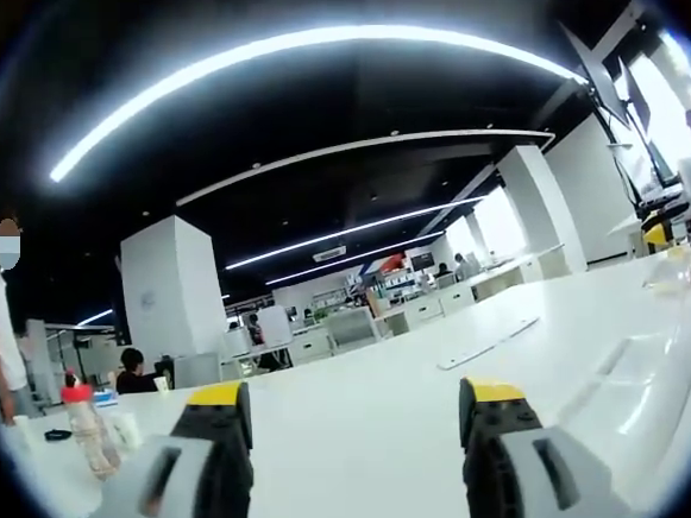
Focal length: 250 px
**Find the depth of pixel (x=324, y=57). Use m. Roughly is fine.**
1.7

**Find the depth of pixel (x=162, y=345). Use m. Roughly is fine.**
2.3

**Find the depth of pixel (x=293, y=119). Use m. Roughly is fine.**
2.3

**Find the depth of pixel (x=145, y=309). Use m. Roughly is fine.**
2.3

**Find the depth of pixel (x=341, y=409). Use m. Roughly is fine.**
0.4

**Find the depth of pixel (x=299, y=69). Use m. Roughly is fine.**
1.7

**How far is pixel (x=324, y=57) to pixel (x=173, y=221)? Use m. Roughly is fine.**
2.5

